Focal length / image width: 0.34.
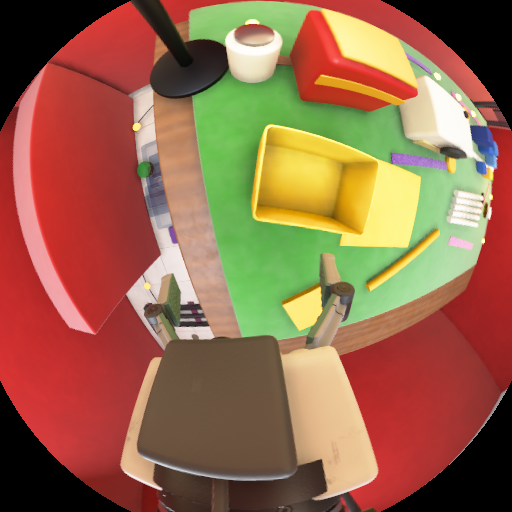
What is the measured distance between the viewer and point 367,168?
0.214 meters

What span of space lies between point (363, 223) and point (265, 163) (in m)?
0.204

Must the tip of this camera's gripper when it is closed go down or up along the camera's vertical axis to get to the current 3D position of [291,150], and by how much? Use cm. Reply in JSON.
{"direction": "up", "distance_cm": 21.8}

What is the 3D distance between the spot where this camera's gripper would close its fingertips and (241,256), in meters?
0.221

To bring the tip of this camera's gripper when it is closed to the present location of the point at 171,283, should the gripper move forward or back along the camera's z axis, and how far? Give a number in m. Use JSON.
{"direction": "back", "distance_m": 0.021}

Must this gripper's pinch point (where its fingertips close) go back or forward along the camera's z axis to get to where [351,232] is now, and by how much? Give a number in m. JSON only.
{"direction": "forward", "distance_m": 0.083}

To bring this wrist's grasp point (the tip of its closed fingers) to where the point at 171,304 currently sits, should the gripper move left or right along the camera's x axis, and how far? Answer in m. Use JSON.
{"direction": "left", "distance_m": 0.056}

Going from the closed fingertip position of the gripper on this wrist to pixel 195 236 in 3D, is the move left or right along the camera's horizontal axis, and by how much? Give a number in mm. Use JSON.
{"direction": "left", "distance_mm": 129}

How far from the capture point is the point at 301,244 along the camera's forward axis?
1.214 ft

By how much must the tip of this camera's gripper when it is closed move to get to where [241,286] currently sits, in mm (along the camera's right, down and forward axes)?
(-26, 56, 254)

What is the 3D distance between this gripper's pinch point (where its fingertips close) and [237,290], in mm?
270

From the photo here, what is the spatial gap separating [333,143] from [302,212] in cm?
16.2

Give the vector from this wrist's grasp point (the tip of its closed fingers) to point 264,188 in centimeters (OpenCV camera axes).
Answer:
(2.5, -14.7, 15.4)

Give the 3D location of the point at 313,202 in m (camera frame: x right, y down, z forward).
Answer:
(0.118, -0.109, 0.326)

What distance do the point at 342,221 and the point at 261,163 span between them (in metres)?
0.198

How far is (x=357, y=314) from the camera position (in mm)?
490

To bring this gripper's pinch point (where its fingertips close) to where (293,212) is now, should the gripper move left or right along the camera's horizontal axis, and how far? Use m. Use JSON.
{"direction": "right", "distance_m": 0.079}

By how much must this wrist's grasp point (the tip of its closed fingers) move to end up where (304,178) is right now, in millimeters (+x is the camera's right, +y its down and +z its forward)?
(104, -170, 147)

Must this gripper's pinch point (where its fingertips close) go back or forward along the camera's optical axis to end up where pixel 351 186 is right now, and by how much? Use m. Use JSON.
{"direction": "forward", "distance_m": 0.108}

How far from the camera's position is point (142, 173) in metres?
0.853
